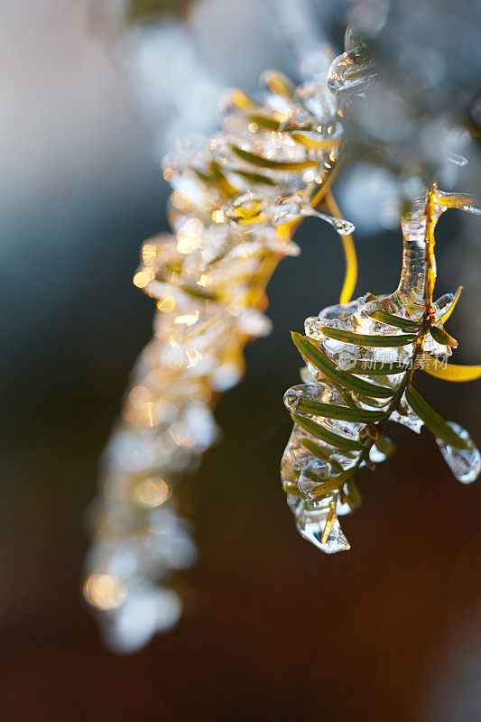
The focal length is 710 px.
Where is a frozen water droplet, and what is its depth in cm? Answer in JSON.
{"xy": [317, 526], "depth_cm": 10.6}
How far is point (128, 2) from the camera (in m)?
0.18
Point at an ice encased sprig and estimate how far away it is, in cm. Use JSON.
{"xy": [201, 333], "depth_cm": 15.0}
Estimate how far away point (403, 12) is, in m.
0.10
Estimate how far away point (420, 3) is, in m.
0.10
